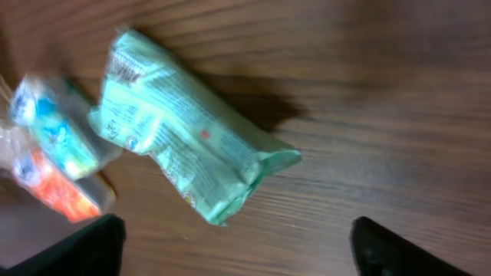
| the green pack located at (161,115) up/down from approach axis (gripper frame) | 0.024 meters up. |
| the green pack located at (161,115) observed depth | 0.141 meters. |
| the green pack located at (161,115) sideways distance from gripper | 0.046 meters to the left. |
